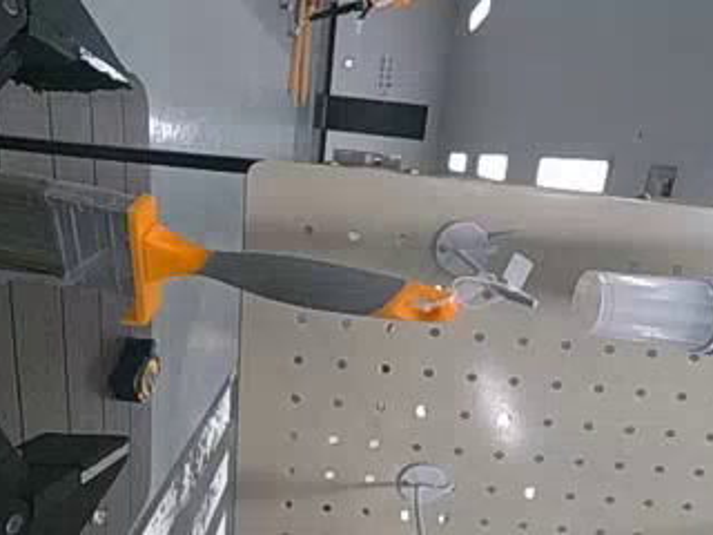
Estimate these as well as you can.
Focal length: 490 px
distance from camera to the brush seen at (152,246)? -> 0.21 m
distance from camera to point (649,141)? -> 2.97 m
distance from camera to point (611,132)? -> 3.24 m
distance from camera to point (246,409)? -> 0.33 m
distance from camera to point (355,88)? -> 5.88 m
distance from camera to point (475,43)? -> 4.71 m
